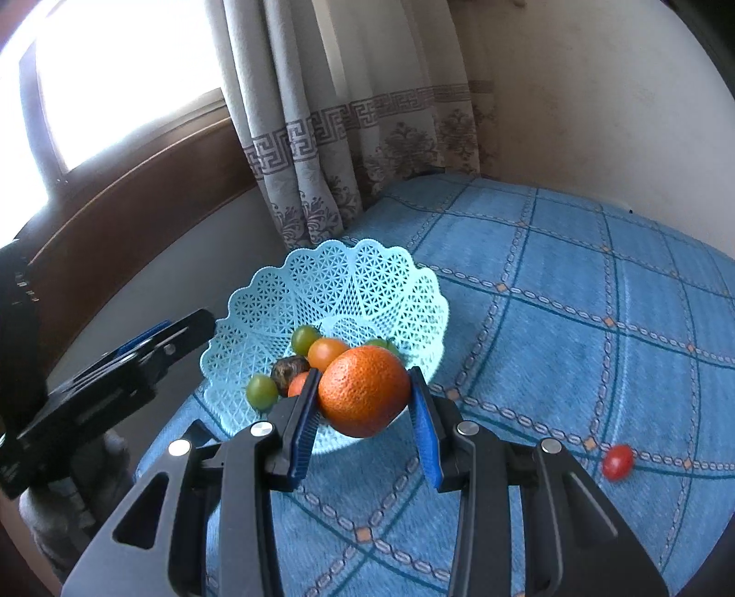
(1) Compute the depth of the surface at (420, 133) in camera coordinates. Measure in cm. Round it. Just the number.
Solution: 51
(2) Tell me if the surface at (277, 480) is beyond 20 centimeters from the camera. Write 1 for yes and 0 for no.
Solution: 0
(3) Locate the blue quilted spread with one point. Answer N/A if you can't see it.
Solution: (574, 321)
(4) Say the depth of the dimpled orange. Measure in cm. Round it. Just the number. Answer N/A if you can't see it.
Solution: 10
